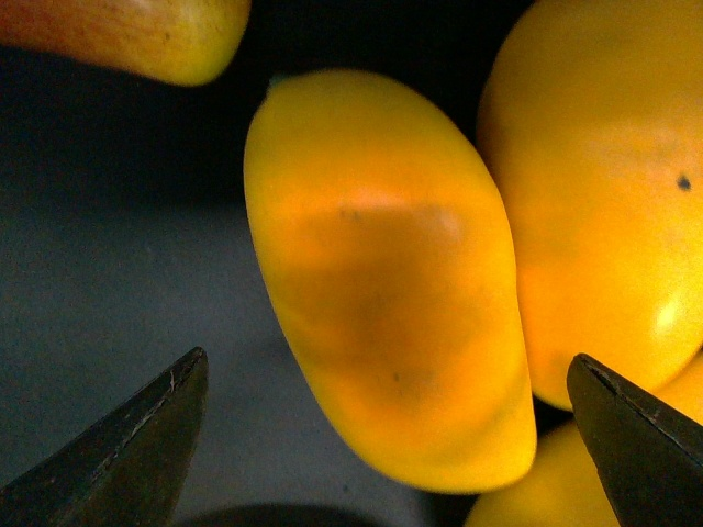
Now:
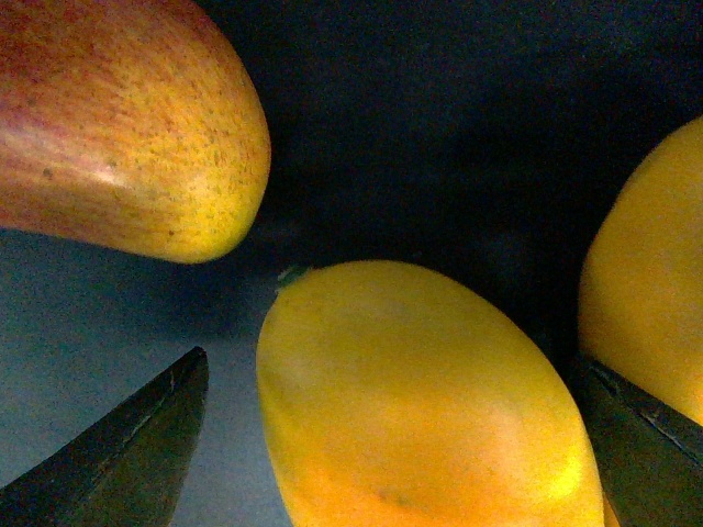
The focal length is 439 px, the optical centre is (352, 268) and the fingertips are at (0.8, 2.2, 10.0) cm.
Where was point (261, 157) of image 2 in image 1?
out of view
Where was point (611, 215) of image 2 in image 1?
[503, 50]
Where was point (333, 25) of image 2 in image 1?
out of view
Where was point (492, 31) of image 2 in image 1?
out of view
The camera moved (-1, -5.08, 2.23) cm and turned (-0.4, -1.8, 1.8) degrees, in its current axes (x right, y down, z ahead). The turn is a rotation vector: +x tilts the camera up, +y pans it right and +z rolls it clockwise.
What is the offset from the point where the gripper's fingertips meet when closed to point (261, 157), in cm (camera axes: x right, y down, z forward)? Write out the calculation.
Match in image 1: out of view, so can't triangulate
Depth by eye: about 8.9 cm
Right of the camera = (x - centre x) * depth / focal length = (261 - 352) * 8.9 / 439 = -1.8 cm
Down from the camera = (y - centre y) * depth / focal length = (157 - 268) * 8.9 / 439 = -2.3 cm
Offset = (right, down, depth) - fingertips = (-1.8, -2.3, 8.9) - (0.8, 2.2, 10.0) = (-2.6, -4.5, -1.1) cm
Would closing now pinch that exact spot? no
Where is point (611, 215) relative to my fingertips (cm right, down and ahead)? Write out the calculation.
Match in image 1: (503, 50)
Lens distortion: small
With the camera's turn undone = (503, 50) rotated by (0.4, 1.8, -1.8) degrees = (512, 39)
Shift in y = 39 - 215 = -176 px
Pixels from centre = 39 - 268 = -229 px
Depth = (focal length * move down - pixels from centre * move ahead) / shift = (439 * (-5.08) - (-229) * 2.23) / (-176) = (-2230.12 - (-510.67)) / (-176) = -1719.45 / (-176) = 9.8 cm
Right of the camera = (x - centre x) * depth / focal length = (611 - 352) * 9.8 / 439 = 5.8 cm
Down from the camera = (y - centre y) * depth / focal length = (215 - 268) * 9.8 / 439 = -1.2 cm
Offset = (right, down, depth) - fingertips = (5.8, -1.2, 9.8) - (0.8, 2.2, 10.0) = (5.0, -3.4, -0.2) cm
Would closing now pinch that exact spot? no
